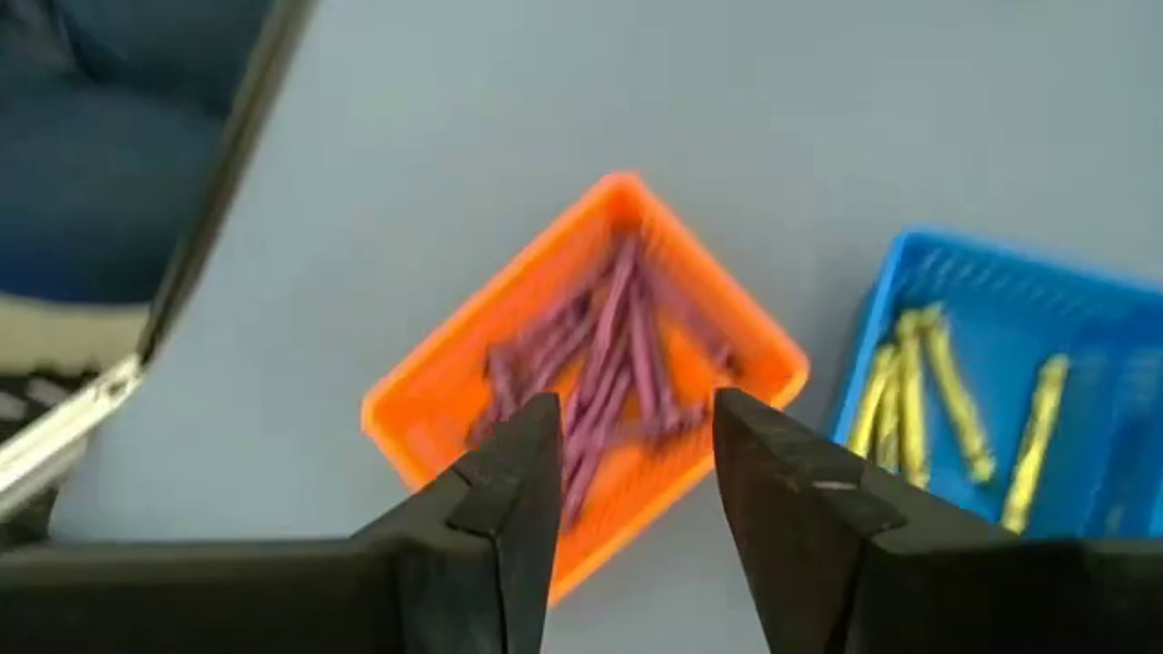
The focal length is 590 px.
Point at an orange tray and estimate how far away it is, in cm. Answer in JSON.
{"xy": [426, 400], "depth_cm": 27.9}
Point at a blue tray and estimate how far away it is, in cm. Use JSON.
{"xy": [1031, 309], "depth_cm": 24.7}
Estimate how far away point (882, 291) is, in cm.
22.4
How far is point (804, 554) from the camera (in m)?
0.071
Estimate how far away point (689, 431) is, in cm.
27.6
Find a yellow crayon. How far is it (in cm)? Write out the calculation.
Location: (958, 400)
Edges: (926, 309), (987, 482)
Size in pixels = √((987 − 926)² + (482 − 309)²) = 183 px
True size ≈ 8.0 cm
Depth = focal length × true size / size in pixels = 590 × 8.0 / 183 = 25.8 cm
